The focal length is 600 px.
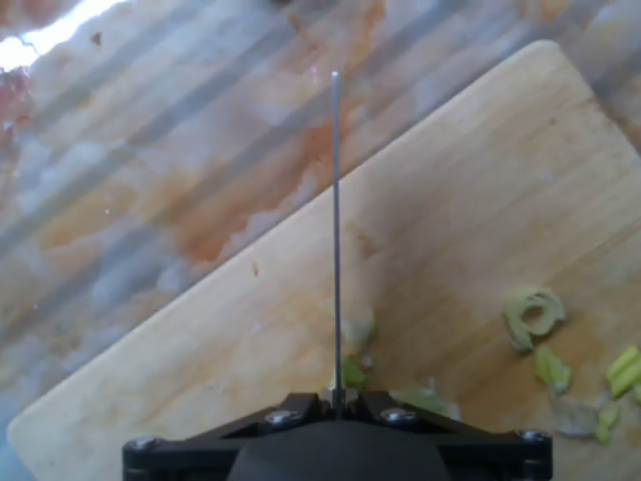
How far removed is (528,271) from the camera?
0.931 feet

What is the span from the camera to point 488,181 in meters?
0.284

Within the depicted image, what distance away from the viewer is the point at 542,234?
0.283 metres

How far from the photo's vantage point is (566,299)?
28.3 cm

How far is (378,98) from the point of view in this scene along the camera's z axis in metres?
0.305

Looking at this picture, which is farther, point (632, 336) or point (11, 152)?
point (11, 152)

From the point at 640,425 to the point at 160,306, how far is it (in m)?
0.243

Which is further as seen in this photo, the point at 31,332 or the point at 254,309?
the point at 31,332

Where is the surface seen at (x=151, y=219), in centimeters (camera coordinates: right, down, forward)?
(-8.7, -1.1, 31.6)

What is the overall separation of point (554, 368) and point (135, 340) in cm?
20.3

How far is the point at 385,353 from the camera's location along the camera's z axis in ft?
0.954

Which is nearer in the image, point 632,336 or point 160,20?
point 632,336

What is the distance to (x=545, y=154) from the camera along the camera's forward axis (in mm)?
281

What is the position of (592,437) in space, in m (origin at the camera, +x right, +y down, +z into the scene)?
(0.129, 0.094, 0.283)

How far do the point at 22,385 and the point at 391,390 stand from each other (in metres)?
0.193

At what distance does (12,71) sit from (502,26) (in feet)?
0.826

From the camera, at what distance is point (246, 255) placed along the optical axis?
0.968 ft

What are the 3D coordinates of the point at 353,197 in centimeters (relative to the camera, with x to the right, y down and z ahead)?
(1.6, -2.1, 29.0)

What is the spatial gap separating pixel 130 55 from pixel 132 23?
1.6 cm

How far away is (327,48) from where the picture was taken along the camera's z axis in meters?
0.306

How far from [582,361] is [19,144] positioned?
0.302 metres
